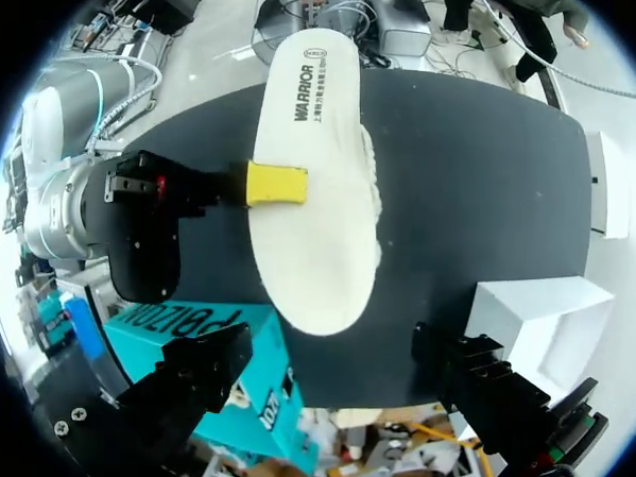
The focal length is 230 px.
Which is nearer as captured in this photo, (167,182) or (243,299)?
(167,182)

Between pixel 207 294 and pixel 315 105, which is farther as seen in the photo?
pixel 207 294

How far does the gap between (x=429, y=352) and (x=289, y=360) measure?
15.04 inches

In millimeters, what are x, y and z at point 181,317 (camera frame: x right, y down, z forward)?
(-255, 140, 340)

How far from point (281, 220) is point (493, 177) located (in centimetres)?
35.0

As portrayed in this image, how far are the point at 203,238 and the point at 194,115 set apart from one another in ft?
0.796

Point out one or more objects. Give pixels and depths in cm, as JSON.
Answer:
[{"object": "insole", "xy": [313, 182], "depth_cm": 14.1}]

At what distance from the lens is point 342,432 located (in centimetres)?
118.8

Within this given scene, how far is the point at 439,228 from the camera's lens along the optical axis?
310 millimetres

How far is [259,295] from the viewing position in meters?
0.380

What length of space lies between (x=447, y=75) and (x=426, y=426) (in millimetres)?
2206

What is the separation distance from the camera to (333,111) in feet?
0.444

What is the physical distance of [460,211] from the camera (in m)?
0.299

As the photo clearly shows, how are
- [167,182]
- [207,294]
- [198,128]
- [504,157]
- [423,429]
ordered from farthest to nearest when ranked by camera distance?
[423,429] > [207,294] > [198,128] > [504,157] > [167,182]

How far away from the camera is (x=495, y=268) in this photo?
0.991 ft

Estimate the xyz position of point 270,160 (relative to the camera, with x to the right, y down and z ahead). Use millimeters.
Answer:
(-31, -51, 139)

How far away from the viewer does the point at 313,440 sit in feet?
3.813

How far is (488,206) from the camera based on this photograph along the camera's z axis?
28.8 cm
